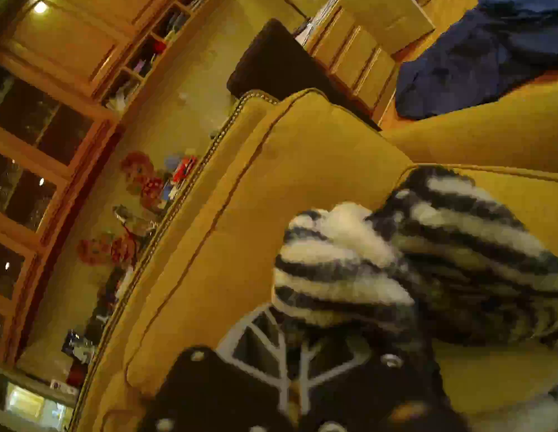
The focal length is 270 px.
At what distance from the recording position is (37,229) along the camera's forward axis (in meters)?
1.363

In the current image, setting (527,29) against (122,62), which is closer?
(527,29)

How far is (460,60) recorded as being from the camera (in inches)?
53.93

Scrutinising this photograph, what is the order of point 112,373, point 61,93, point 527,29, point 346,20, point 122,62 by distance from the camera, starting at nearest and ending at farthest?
point 112,373 < point 527,29 < point 61,93 < point 122,62 < point 346,20

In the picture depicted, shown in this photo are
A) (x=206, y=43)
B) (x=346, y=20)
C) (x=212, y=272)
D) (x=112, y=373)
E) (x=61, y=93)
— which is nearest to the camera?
(x=212, y=272)

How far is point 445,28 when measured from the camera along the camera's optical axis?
68.11 inches

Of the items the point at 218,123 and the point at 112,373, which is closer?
the point at 112,373

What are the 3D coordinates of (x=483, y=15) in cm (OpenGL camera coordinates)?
(125.5, 126.7, -134.9)

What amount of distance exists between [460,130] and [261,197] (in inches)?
14.10

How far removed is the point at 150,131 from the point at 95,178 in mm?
471

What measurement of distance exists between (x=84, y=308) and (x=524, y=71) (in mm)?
2891

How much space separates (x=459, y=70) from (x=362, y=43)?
2.179ft

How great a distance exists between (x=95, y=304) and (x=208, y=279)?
1850mm

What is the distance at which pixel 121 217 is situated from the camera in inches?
69.00

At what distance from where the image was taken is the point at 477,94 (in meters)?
1.191

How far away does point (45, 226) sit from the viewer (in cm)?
137.3

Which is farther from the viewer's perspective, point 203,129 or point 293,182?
point 203,129

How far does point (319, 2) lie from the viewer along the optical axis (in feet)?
6.635

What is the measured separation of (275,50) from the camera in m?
1.190

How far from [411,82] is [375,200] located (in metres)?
1.677

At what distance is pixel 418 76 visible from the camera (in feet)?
5.385

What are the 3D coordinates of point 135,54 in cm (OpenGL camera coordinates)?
(-84.4, 95.1, -149.2)

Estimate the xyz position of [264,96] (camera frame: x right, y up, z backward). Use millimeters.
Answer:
(-38, 304, -688)
